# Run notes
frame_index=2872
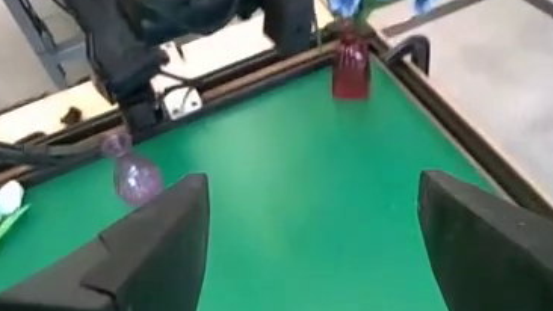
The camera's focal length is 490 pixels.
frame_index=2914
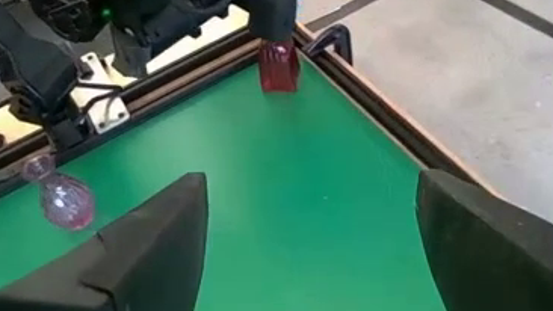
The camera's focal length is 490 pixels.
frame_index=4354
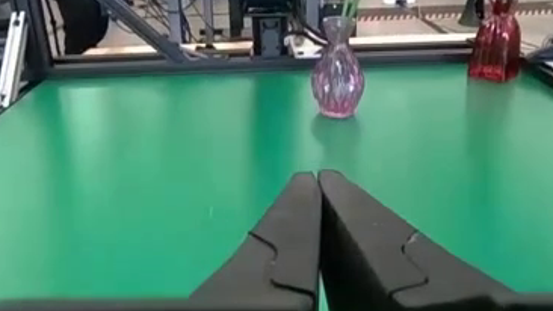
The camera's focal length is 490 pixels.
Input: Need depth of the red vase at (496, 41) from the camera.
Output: Somewhere near 0.678 m.
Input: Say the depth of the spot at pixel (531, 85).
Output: Estimated at 0.695 m.
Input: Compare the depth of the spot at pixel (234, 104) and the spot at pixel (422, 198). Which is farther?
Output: The spot at pixel (234, 104) is the more distant one.
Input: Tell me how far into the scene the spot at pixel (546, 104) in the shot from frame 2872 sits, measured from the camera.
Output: About 1.701 m from the camera.
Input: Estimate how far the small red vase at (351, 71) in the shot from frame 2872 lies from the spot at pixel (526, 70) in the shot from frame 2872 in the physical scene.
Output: approx 1.417 m
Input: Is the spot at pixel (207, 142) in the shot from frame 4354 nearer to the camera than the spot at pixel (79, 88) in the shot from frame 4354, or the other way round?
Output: Closer: the spot at pixel (207, 142) in the shot from frame 4354
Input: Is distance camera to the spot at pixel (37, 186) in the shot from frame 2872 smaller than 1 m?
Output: yes
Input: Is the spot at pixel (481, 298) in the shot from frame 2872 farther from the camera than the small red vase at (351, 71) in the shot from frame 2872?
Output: no
